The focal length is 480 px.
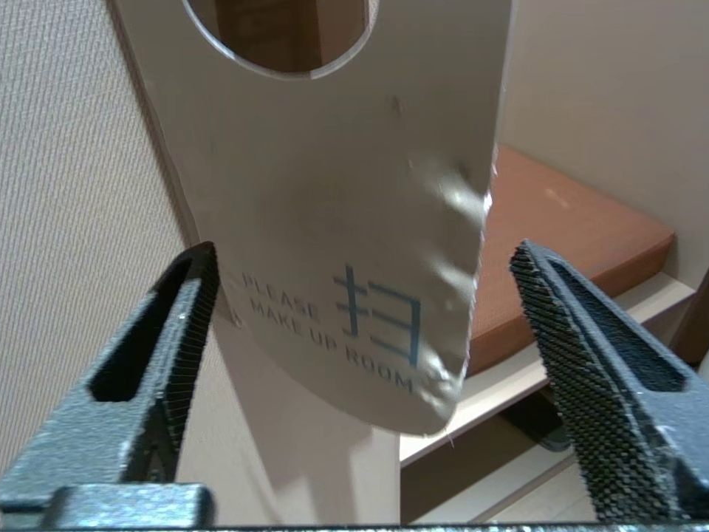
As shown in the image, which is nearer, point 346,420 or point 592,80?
point 346,420

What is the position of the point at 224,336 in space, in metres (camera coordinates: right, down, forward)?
(-0.062, 0.034, 0.222)

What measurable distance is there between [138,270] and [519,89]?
0.95 metres

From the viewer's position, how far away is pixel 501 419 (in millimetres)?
1044

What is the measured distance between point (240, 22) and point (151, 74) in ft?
0.10

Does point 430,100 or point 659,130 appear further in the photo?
point 659,130

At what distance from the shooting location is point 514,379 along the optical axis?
0.69m

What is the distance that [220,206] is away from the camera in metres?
0.15

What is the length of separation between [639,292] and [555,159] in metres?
0.30

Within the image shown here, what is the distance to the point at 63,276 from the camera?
0.17 metres

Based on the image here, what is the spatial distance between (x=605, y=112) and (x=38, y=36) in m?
0.90

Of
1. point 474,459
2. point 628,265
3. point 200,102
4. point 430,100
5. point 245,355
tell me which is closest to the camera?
point 430,100

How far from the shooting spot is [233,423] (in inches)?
10.17

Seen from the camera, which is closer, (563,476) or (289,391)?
(289,391)

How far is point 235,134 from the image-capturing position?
0.413 ft

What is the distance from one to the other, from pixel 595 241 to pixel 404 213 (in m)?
0.77

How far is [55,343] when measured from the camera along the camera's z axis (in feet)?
0.58

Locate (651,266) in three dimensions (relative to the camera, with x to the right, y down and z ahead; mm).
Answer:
(490, 2, 818)

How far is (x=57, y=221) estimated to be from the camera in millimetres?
155

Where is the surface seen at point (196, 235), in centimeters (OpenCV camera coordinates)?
(-6.2, -1.2, 18.4)

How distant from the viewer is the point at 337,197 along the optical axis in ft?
0.38

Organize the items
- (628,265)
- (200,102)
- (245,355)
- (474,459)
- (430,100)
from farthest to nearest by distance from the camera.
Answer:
(474,459) > (628,265) > (245,355) > (200,102) > (430,100)
